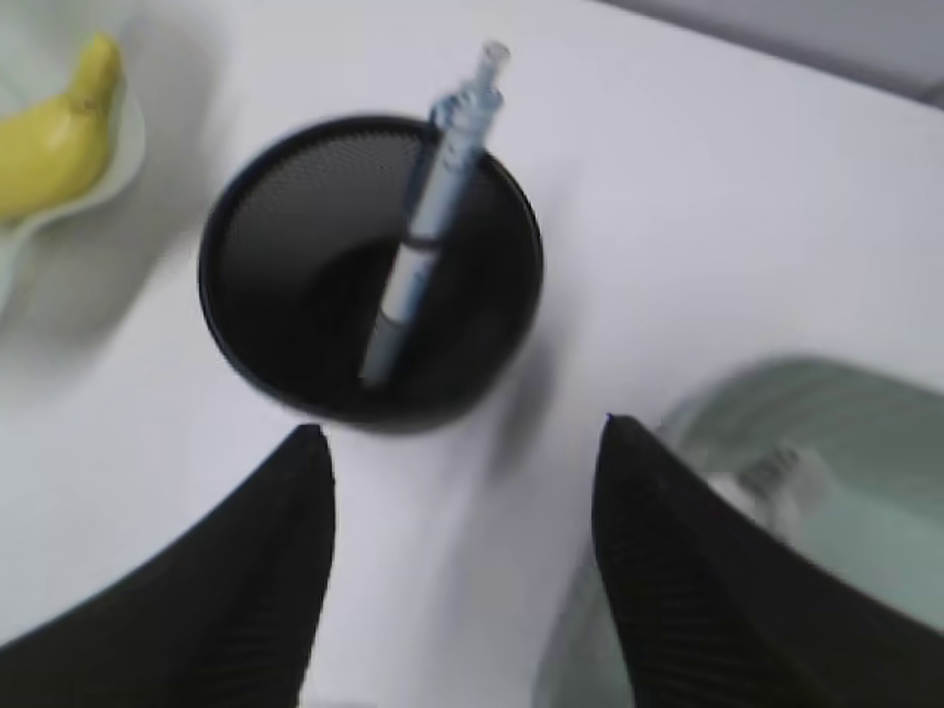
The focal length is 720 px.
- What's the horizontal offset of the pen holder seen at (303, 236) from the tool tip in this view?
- left 4.4 centimetres
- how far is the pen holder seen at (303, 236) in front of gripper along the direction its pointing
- 9.2 centimetres
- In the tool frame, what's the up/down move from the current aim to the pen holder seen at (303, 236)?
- up 1.4 centimetres
